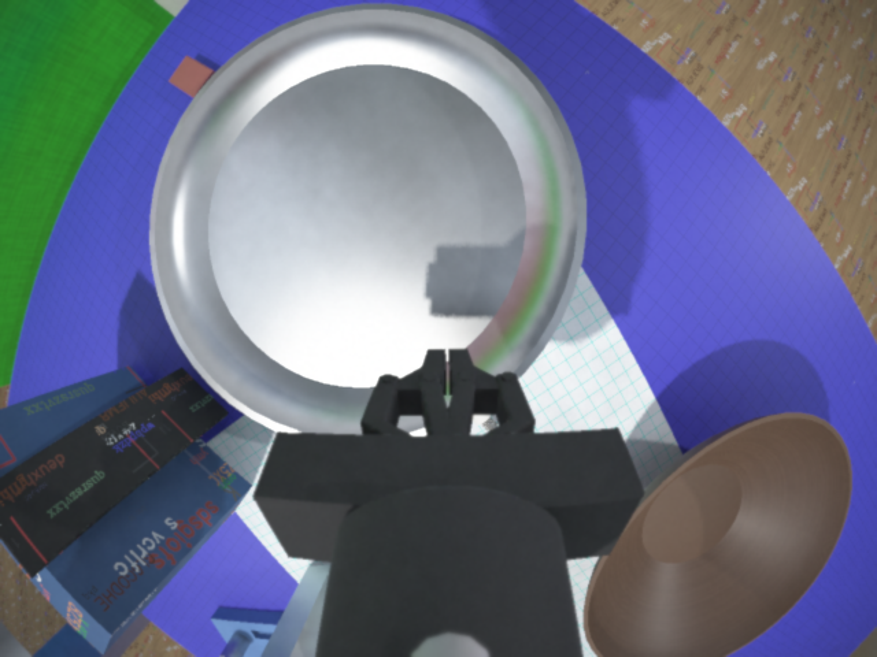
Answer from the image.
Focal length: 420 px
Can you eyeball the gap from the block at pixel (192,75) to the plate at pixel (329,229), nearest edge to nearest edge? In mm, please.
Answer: approximately 27 millimeters
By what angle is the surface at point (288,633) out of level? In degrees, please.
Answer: approximately 90°
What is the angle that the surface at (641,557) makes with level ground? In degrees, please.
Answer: approximately 39°
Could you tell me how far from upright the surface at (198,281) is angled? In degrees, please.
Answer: approximately 54°
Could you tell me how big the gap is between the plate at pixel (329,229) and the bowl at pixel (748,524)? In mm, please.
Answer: approximately 92 millimeters
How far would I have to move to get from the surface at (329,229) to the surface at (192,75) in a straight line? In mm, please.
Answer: approximately 161 millimeters
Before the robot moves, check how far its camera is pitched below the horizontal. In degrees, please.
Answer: approximately 81°
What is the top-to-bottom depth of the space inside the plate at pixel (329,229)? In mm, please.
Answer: approximately 30 millimeters
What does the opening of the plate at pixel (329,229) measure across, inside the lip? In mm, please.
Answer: approximately 247 millimeters
